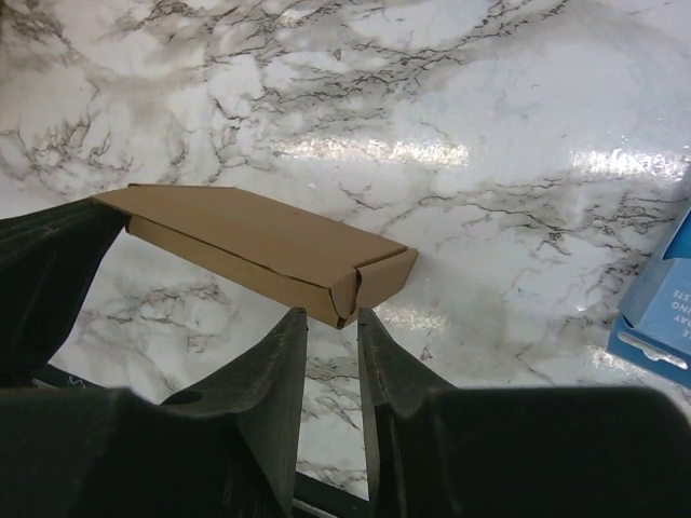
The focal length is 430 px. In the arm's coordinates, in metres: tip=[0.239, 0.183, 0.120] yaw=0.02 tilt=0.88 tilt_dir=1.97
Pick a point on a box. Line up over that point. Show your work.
Box: pixel (315, 263)
Going straight down, the gripper lands at: (347, 310)
Error right in the image ≈ -0.014 m
Error up in the image ≈ 0.018 m
Image right, in the arm's axes = (cos(yaw), sin(yaw)) = (cos(0.02), sin(0.02)) = (1.000, 0.020)
Image up, in the arm's axes = (-sin(yaw), cos(yaw)) = (-0.020, 1.000)
Move = error right × image right + error up × image up = -0.014 × (1.000, 0.020) + 0.018 × (-0.020, 1.000) = (-0.014, 0.018) m
Goal = tip + move = (0.239, 0.183) + (-0.014, 0.018) = (0.225, 0.201) m
Length of the move = √((-0.014)² + 0.018²) = 0.023 m
Already lined up (within 0.02 m)? 0.023 ≥ 0.02, so no
